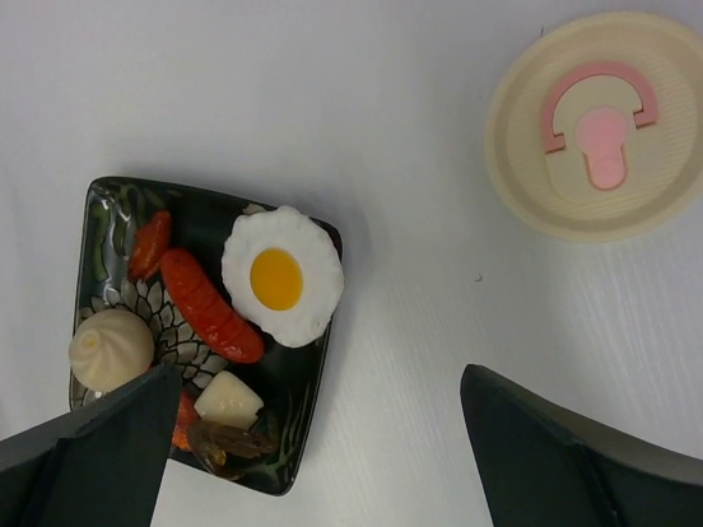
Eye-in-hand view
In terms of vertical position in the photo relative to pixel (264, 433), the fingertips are further up.
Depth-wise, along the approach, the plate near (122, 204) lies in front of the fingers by 19.6 cm.
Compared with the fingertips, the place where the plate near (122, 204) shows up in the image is higher.
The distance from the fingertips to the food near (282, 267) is 16.8 cm.
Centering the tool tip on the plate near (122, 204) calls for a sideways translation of 13.7 cm left.
